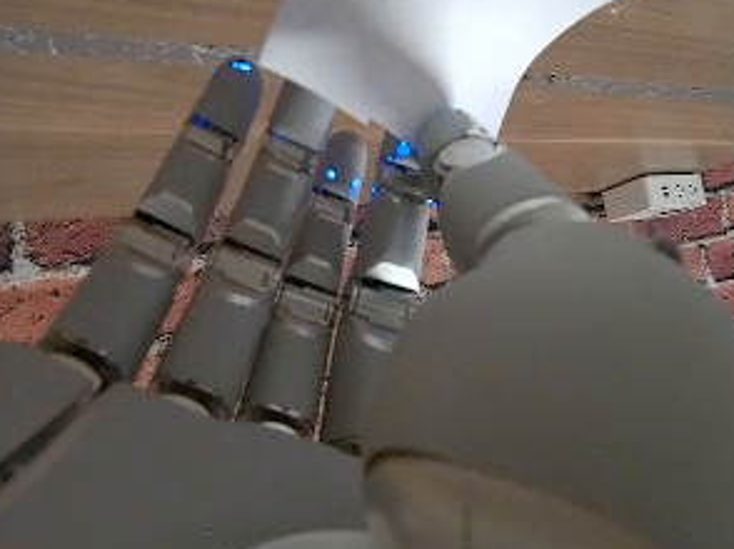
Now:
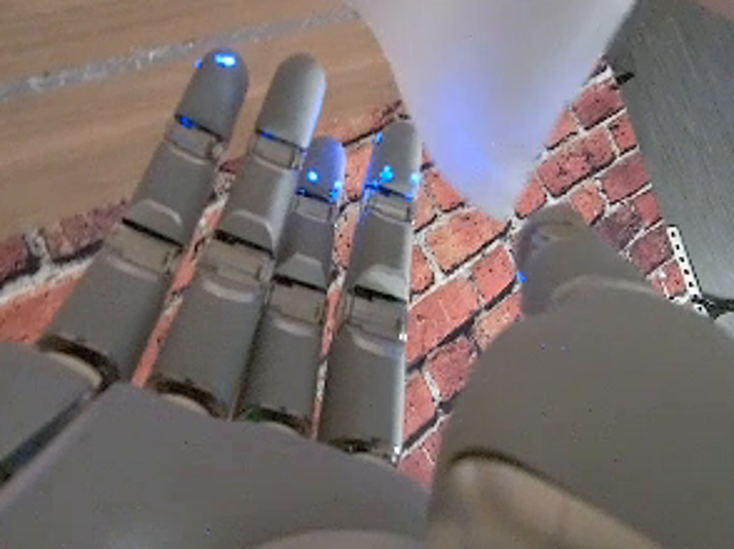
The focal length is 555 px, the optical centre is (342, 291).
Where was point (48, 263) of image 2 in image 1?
hidden
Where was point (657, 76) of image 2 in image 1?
out of view
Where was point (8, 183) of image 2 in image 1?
[138, 155]
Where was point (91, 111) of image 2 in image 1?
hidden
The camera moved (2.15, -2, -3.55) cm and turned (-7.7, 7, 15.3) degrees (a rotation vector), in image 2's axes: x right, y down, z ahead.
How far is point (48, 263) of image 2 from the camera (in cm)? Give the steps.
Same point in image 1: hidden, so can't triangulate
Depth ≈ 52.0 cm
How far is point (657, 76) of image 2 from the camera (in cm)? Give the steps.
Same point in image 1: out of view, so can't triangulate
Depth ≈ 189.9 cm
